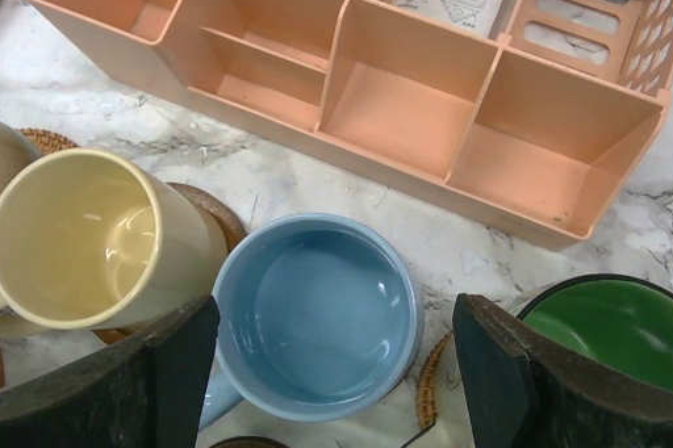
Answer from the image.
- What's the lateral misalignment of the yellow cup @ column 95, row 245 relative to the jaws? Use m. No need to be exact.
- left 0.14 meters
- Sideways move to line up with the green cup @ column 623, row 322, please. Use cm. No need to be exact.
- right 13 centimeters
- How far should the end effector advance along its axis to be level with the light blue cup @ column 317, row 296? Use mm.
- 88 millimeters
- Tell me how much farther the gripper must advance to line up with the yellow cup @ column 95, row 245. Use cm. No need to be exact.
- 11 centimeters
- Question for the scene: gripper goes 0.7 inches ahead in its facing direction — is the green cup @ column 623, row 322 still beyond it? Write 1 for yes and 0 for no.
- 1
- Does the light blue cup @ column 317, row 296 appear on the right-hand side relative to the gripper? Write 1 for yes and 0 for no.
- 0
